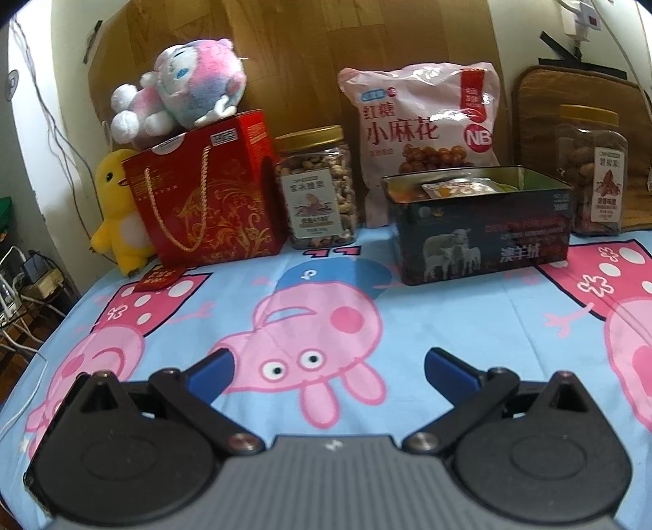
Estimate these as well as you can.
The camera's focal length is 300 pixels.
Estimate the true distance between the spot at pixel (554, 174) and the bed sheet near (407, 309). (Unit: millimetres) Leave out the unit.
394
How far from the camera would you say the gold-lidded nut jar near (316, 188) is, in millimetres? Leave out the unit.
361
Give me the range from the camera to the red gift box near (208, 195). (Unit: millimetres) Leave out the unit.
371
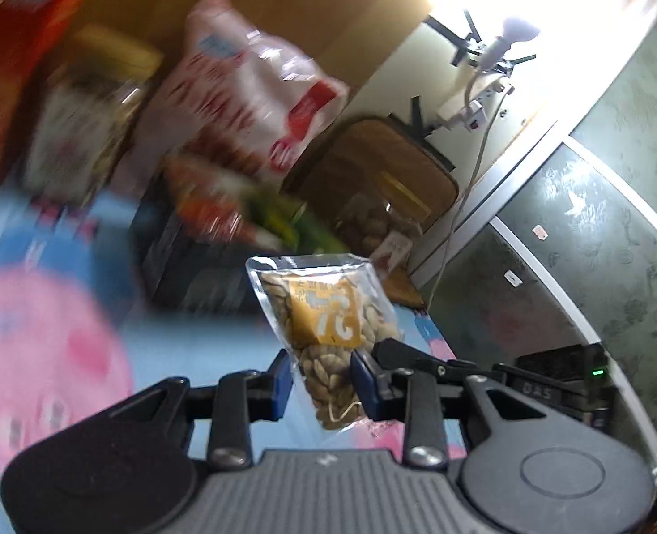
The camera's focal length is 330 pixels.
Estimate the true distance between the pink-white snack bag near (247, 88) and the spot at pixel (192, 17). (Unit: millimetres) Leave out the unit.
107
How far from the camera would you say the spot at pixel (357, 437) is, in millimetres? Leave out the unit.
276
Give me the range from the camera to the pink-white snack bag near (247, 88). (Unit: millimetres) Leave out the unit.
308
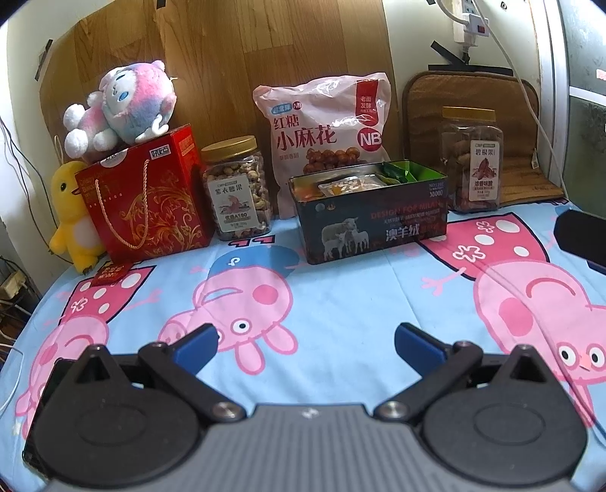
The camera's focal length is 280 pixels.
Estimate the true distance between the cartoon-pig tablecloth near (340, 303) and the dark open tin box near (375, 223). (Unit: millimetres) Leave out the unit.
113
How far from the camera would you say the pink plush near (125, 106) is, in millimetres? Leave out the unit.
312
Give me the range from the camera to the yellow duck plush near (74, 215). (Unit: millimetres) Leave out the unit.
381
